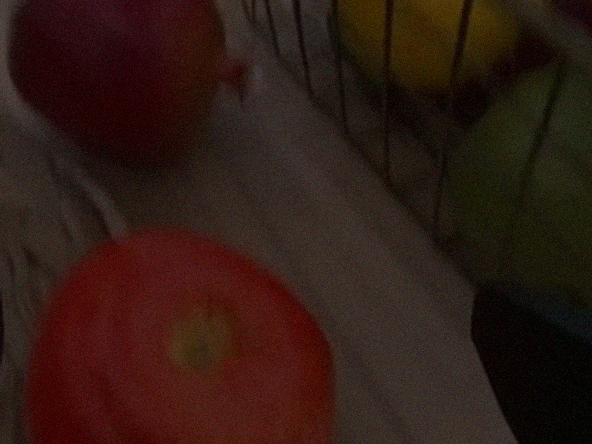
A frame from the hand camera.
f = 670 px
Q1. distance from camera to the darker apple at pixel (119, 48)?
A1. Looks like 21 cm.

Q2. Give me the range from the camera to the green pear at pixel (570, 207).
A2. About 19 cm.

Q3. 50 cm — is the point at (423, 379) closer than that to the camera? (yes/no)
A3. Yes.

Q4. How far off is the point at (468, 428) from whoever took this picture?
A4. I'd estimate 22 cm.

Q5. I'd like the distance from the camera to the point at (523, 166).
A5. It's about 20 cm away.

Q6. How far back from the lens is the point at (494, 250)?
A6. Around 23 cm.

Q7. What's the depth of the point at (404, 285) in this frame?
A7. It's 25 cm away.

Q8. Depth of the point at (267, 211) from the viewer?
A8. I'd say 26 cm.

